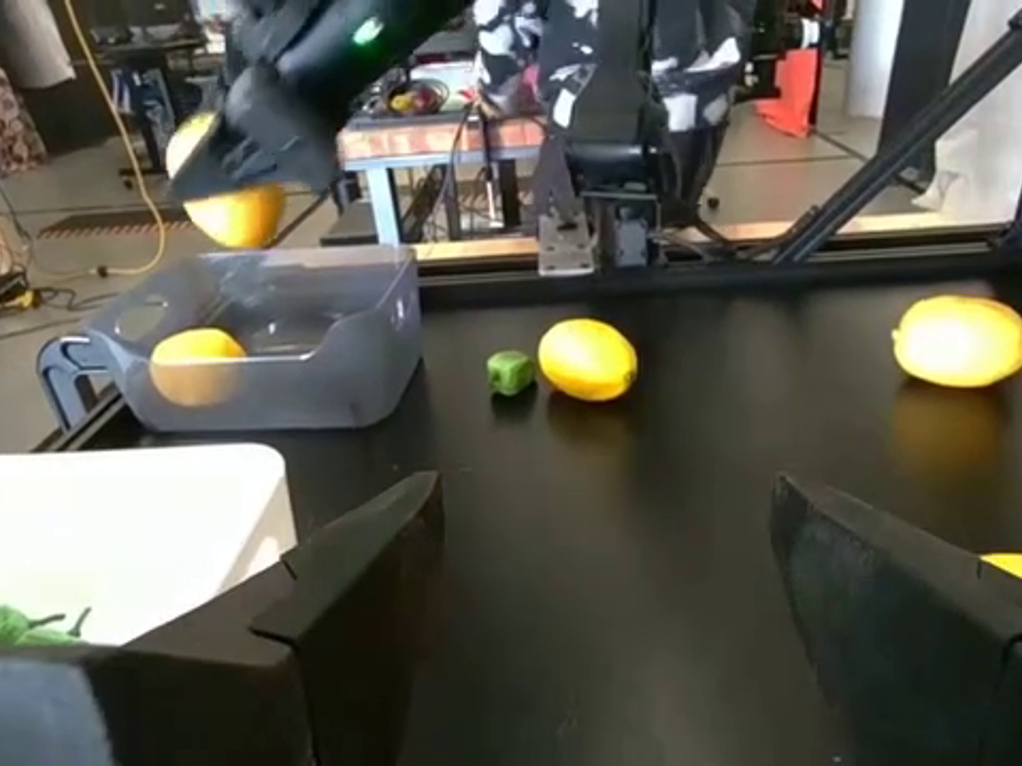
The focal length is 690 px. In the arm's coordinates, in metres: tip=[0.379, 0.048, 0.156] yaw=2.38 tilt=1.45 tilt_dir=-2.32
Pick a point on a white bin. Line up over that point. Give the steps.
White bin: at (84, 511)
Going straight down, the gripper lands: below the picture
Offset right in the picture ~ -0.225 m
Offset up in the picture ~ 0.152 m
Picture right, in the arm's axes = (cos(yaw), sin(yaw)) = (cos(2.38), sin(2.38)) = (-0.724, 0.690)
Picture up, in the arm's axes = (-sin(yaw), cos(yaw)) = (-0.690, -0.724)
Move = offset right * picture right + offset up * picture up = -0.225 * (-0.724, 0.690) + 0.152 * (-0.690, -0.724) = (0.058, -0.265) m
Goal = tip + move = (0.379, 0.048) + (0.058, -0.265) = (0.437, -0.217) m
Distance to move = sqrt(0.058**2 + (-0.265)**2) = 0.271 m
Already lined up (within 0.02 m)? 0.271 >= 0.02, so no
